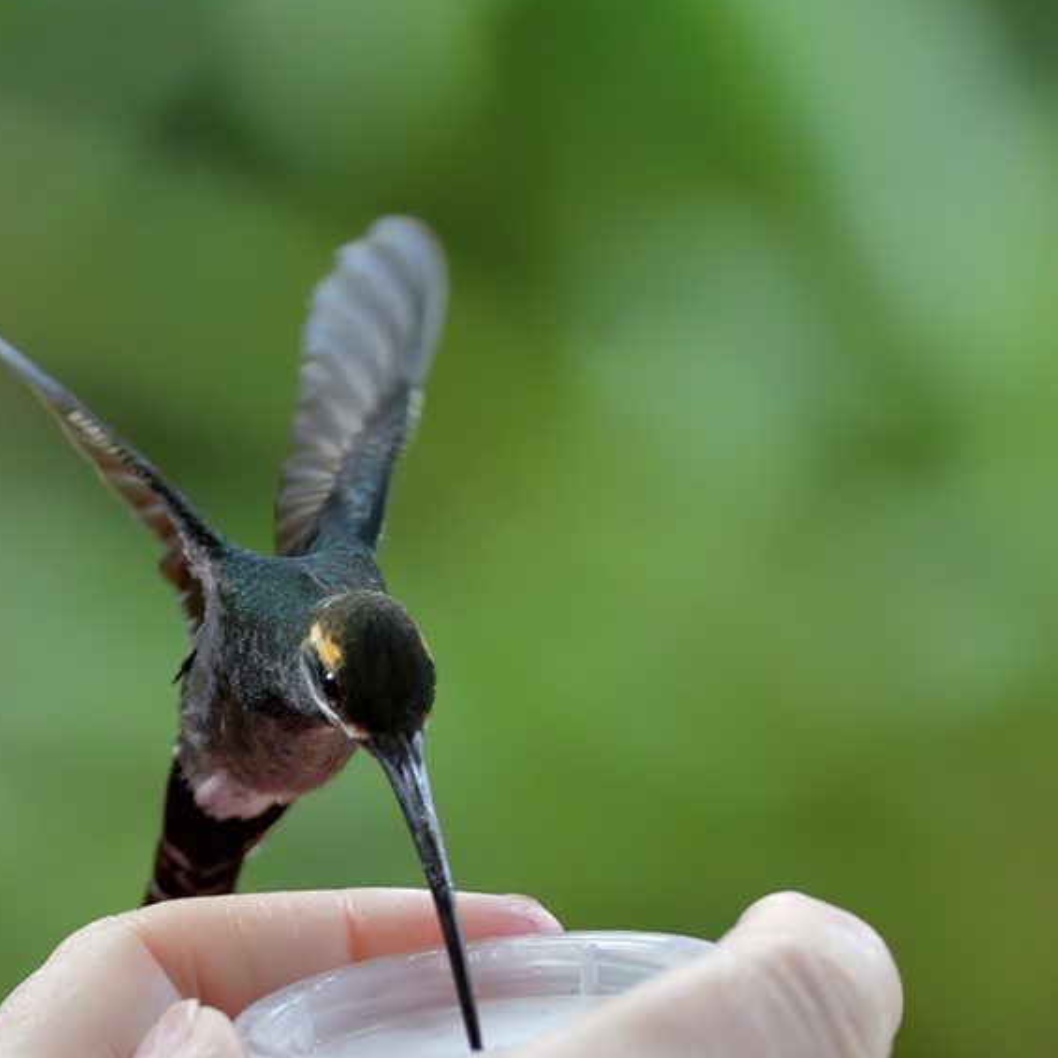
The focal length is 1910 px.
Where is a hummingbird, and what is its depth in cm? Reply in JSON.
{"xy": [294, 603], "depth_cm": 25.5}
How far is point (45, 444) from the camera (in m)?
0.36
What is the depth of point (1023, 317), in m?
0.35
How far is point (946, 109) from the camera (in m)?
0.35
